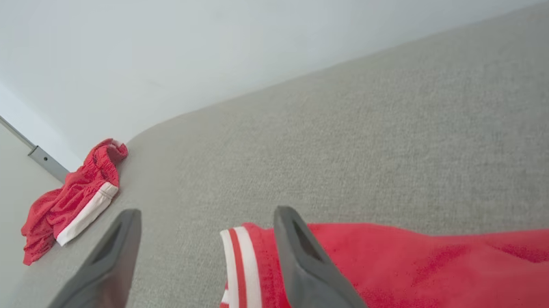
Depth-wise, point 222,151 or point 526,100: which comes first?
Point 526,100
Determine whether point 322,209 is positioned at a distance of less than 9 centimetres from the camera.
No
Give me the difference in range between point 193,205 and point 385,188, the first being farther. A rough figure will do. Say it as you would aloud.
Nine centimetres
Quick one: depth of point 203,266? A rough figure will do. Say it as you would aloud.
Twenty-three centimetres
Estimate, in the real 3D scene, the distance from point 526,100 to point 203,266. A rough figure will do. Say it as you would aloud.
Twenty-two centimetres
What is the direct line distance between point 275,2 and point 222,151? A rough figure will do. Say it as you would aloud.
Twenty-nine centimetres
